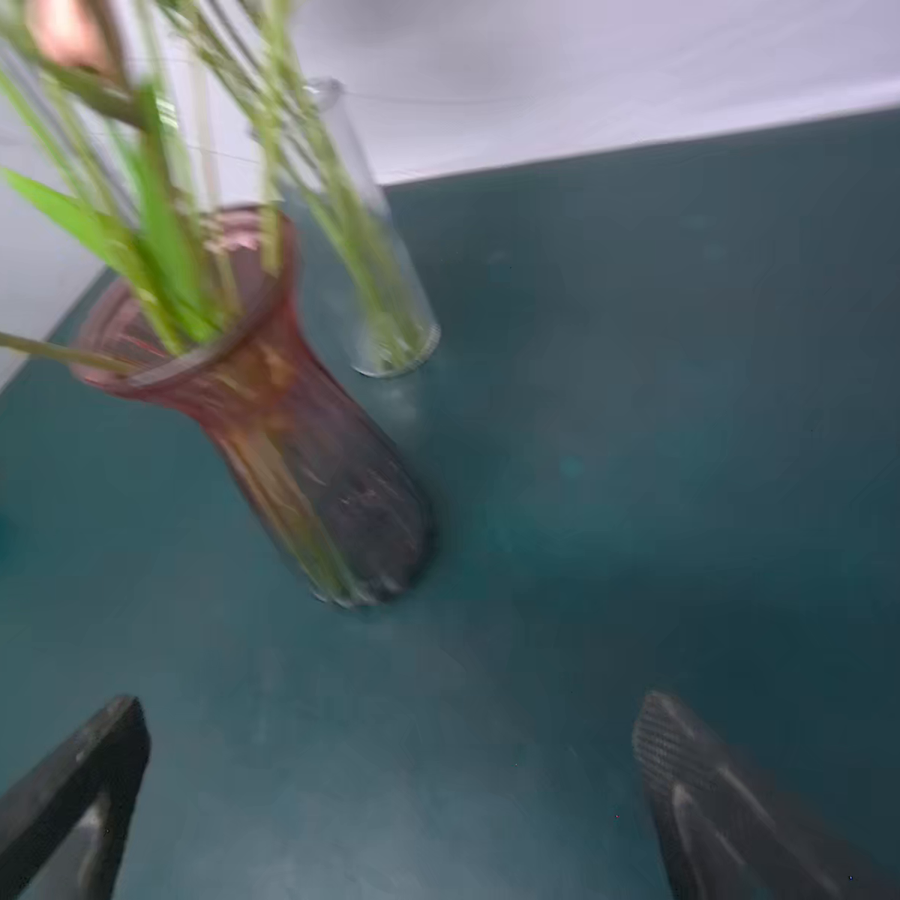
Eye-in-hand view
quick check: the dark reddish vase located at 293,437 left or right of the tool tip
In the photo, the dark reddish vase located at 293,437 is found to the left of the gripper.
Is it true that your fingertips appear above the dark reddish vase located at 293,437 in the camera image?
No.
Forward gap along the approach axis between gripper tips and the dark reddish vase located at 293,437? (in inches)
The dark reddish vase located at 293,437 lies ahead of the gripper tips, along the gripper axis, by 5.9 inches.
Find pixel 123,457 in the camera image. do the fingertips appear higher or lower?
The fingertips are lower in the camera image.
